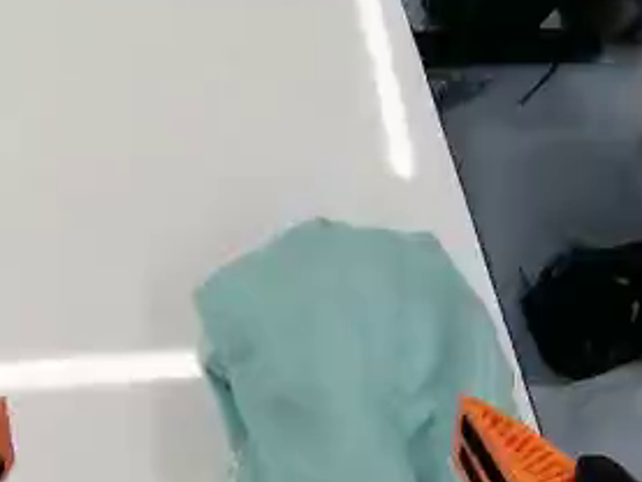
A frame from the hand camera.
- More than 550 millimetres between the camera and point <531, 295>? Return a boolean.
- True
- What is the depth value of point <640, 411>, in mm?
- Around 1234 millimetres.
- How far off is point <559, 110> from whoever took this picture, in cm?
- Point <559, 110> sits about 154.2 centimetres away.
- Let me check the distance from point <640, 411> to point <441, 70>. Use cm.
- Best guess: 90.9 centimetres.
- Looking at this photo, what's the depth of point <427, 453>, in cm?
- It's roughly 24.7 centimetres from the lens.
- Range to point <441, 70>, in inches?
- Close to 60.1 inches.
